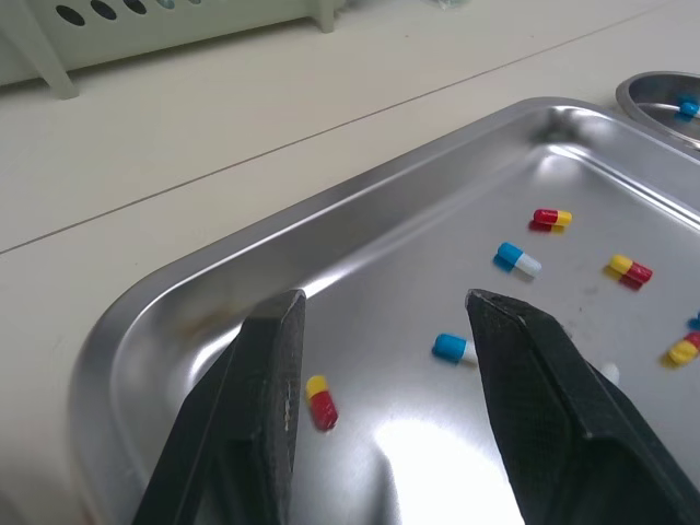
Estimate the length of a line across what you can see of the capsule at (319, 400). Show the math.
True size ~ 1.9 cm
Endpoints: (312, 378), (329, 429)
Size in pixels = sqrt((329 - 312)**2 + (429 - 378)**2) = 54 px
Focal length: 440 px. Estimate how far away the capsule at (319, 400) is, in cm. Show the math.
Distance = focal length * true size / size in pixels = 440 * 1.9 / 54 = 15.5 cm
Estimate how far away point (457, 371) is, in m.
0.17
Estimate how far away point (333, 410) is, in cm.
15.0
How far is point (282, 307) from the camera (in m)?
0.08
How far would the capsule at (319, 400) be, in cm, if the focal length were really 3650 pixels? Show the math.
Distance = focal length * true size / size in pixels = 3650 * 1.9 / 54 = 128.4 cm
